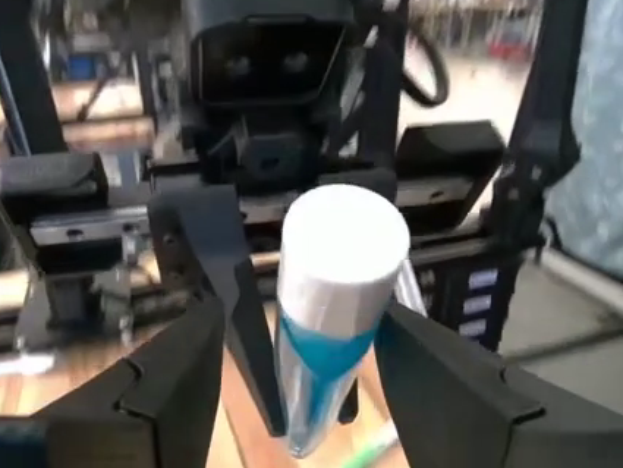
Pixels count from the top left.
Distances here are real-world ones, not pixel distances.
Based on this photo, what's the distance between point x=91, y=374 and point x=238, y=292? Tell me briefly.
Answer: About 39.6 centimeters.
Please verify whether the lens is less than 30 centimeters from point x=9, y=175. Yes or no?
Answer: Yes
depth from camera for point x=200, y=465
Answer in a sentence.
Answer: Point x=200, y=465 sits about 8.0 centimeters away.
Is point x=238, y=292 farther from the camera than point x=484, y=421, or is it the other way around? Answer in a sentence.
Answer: It's point x=238, y=292.
